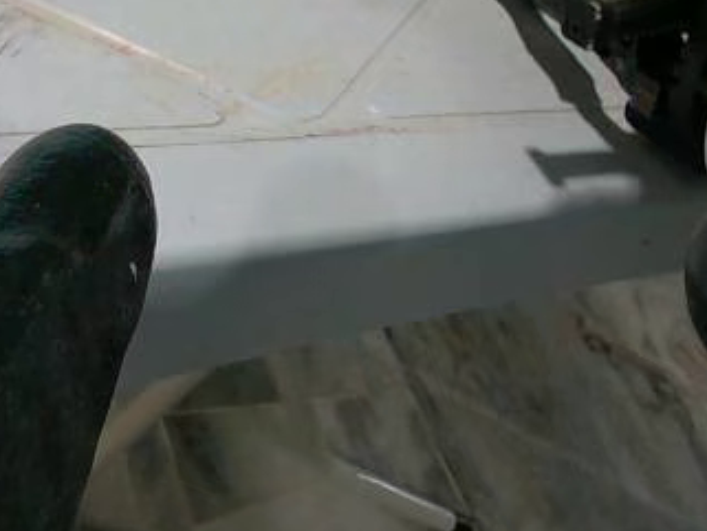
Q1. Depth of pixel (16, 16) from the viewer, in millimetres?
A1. Measured from the camera, pixel (16, 16) is 190 millimetres away.

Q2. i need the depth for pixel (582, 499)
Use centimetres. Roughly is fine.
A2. From where the picture was taken, pixel (582, 499) is about 98 centimetres away.

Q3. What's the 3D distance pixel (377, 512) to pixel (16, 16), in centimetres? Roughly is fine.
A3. The direct distance between pixel (377, 512) and pixel (16, 16) works out to 78 centimetres.

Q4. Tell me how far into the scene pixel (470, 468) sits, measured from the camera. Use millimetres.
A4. From the lens, pixel (470, 468) is about 958 millimetres away.

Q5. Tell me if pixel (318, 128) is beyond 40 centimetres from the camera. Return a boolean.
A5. false

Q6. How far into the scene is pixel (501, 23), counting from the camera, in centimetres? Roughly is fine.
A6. The estimated depth of pixel (501, 23) from the camera is 26 centimetres.

